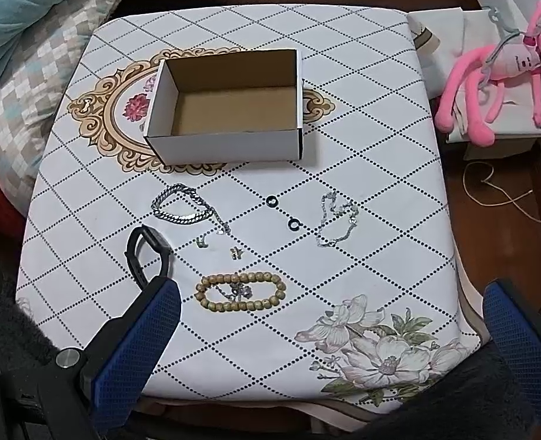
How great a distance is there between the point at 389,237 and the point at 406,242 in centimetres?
2.0

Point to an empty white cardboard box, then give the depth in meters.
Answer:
(229, 106), 0.468 meters

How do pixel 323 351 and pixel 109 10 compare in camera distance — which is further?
pixel 109 10

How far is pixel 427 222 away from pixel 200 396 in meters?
0.330

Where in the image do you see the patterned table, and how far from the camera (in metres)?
[381,188], 0.416 metres

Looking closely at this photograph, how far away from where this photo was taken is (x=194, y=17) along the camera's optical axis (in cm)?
53.8

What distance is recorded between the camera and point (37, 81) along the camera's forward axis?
502 millimetres

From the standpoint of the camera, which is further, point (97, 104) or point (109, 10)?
point (109, 10)

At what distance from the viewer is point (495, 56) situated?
2.269 ft

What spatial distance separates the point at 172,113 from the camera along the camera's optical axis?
45.8cm

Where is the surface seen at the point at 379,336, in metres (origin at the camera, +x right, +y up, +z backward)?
(0.112, -0.128, -0.364)

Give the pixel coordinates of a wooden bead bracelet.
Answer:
[240,292]

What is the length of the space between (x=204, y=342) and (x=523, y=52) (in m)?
0.899

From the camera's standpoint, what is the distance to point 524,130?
0.682 metres

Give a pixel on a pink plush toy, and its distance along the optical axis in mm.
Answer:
(505,70), 694 mm

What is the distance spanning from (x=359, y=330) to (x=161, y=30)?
1.779ft

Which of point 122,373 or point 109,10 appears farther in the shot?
point 109,10

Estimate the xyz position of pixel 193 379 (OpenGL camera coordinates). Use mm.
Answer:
(-90, -175, -367)

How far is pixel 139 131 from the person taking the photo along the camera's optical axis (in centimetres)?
47.1

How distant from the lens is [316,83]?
47.1 cm

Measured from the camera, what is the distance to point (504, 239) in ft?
2.615

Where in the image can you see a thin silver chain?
(337, 220)

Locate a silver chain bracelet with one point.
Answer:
(181, 209)
